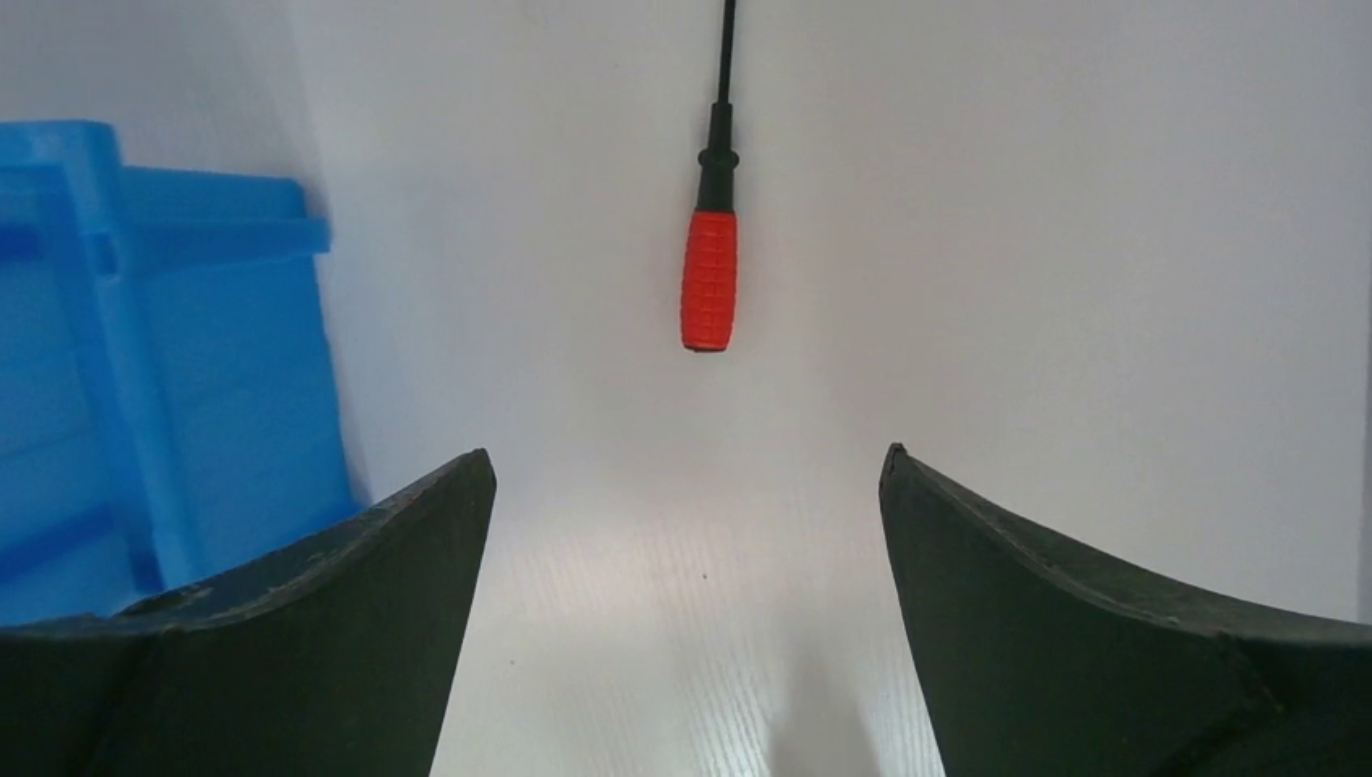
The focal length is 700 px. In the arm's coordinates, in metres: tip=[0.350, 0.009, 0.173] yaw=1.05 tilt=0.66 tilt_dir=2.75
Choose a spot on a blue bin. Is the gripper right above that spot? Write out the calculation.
Blue bin: pixel (173, 470)
Spot straight below the gripper: (720, 349)
Gap right in the image ≈ -0.170 m
Gap up in the image ≈ -0.027 m
Image right, in the arm's axes = (cos(yaw), sin(yaw)) = (cos(1.05), sin(1.05)) = (0.498, 0.867)
Image up, in the arm's axes = (-sin(yaw), cos(yaw)) = (-0.867, 0.498)
Move = gap right × image right + gap up × image up = -0.170 × (0.498, 0.867) + (-0.027) × (-0.867, 0.498) = (-0.061, -0.161) m
New position = tip + move = (0.350, 0.009) + (-0.061, -0.161) = (0.289, -0.152) m
Distance to move = √((-0.061)² + (-0.161)²) = 0.172 m
Lined up (within 0.02 m)? 0.172 ≥ 0.02, so no
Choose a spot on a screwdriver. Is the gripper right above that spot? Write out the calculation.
Screwdriver: pixel (712, 242)
Spot straight below the gripper: (720, 349)
Gap right in the image ≈ -0.004 m
Gap up in the image ≈ 0.043 m
Image right, in the arm's axes = (cos(yaw), sin(yaw)) = (cos(1.05), sin(1.05)) = (0.498, 0.867)
Image up, in the arm's axes = (-sin(yaw), cos(yaw)) = (-0.867, 0.498)
Move = gap right × image right + gap up × image up = -0.004 × (0.498, 0.867) + 0.043 × (-0.867, 0.498) = (-0.039, 0.018) m
New position = tip + move = (0.350, 0.009) + (-0.039, 0.018) = (0.311, 0.027) m
Distance to move = √((-0.039)² + 0.018²) = 0.043 m
Lined up (within 0.02 m)? 0.043 ≥ 0.02, so no
